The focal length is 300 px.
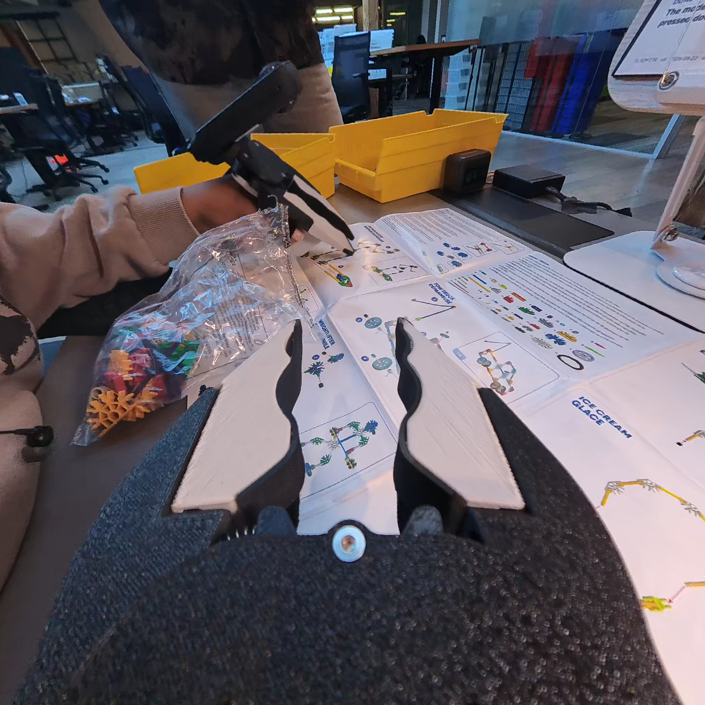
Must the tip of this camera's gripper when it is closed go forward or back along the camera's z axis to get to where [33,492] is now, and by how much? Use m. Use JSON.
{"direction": "forward", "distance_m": 0.051}

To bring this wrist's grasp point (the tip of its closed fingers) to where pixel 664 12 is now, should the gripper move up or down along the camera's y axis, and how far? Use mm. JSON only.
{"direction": "up", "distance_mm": 280}

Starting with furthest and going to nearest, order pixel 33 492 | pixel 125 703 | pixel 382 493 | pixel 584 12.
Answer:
pixel 584 12, pixel 33 492, pixel 382 493, pixel 125 703

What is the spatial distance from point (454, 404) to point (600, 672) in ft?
0.181

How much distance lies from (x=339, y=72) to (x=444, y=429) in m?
4.378

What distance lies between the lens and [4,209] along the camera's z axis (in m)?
0.296

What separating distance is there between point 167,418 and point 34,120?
17.305ft

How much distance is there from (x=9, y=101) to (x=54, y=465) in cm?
578.9

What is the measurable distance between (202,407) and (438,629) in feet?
0.243

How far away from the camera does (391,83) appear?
337.2 centimetres

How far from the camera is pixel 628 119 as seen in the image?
13.269ft

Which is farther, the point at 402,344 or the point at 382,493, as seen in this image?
the point at 382,493

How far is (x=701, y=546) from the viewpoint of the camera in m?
0.148

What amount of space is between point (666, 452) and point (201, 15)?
95.3cm

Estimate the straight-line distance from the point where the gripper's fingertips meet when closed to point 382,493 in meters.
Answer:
0.106

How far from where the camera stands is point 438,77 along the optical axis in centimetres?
275.7

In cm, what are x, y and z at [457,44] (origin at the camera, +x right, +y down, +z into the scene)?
(88.8, -261.2, 250.7)

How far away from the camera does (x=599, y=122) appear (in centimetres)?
405.8

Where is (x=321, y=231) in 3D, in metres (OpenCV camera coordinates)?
(-0.036, -0.138, 0.337)

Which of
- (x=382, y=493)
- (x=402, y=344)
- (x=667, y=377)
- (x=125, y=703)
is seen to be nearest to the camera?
(x=125, y=703)

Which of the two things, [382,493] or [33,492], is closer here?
[382,493]

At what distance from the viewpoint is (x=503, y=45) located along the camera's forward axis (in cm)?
399.7

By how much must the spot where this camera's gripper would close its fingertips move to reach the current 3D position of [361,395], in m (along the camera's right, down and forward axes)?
(0.007, 0.049, 0.083)

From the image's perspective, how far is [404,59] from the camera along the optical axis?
9.571ft

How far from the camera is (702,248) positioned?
34.7 centimetres

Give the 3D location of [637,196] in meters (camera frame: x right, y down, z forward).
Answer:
(2.112, -1.153, 2.193)
